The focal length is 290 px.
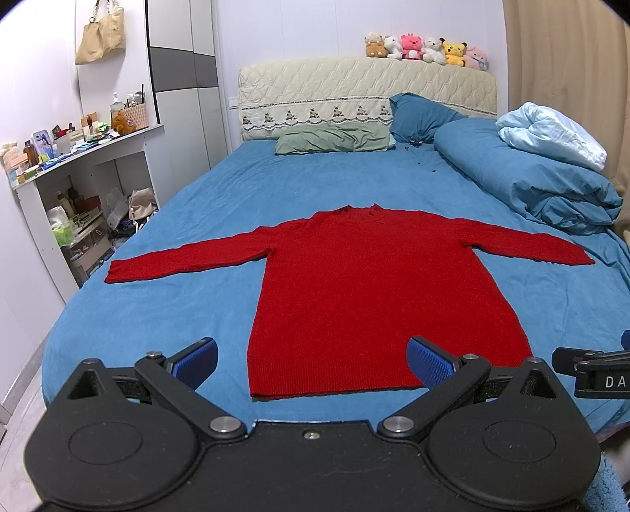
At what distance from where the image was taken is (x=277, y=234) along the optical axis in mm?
705

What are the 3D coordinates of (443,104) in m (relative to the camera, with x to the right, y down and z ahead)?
(0.858, -1.098, 1.562)

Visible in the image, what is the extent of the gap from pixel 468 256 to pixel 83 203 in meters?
1.606

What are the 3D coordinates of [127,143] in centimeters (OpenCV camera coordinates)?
(-81.4, -56.3, 100.5)

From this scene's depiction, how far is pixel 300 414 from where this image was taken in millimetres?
323

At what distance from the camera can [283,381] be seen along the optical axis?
0.360 metres

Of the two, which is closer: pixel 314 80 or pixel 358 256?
pixel 358 256

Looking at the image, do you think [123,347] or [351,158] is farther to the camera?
[351,158]

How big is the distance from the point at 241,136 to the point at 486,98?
175.6 cm

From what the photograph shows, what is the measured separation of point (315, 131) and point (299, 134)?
0.092m

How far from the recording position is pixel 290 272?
56.8 cm

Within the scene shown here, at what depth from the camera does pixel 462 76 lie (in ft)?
4.760

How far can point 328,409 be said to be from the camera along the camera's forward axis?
326mm

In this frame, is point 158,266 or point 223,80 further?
point 223,80

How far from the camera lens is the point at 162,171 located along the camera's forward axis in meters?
1.194

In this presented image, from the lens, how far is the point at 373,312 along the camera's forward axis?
46.1cm

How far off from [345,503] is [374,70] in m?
2.044

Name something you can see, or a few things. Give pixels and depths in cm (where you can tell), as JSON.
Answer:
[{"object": "blue bed sheet", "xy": [165, 315], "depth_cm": 48.2}, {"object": "red long-sleeved sweater", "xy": [365, 291], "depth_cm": 50.6}, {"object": "rolled blue duvet", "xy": [523, 177], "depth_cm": 68.3}, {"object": "pale blanket", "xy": [551, 133]}]
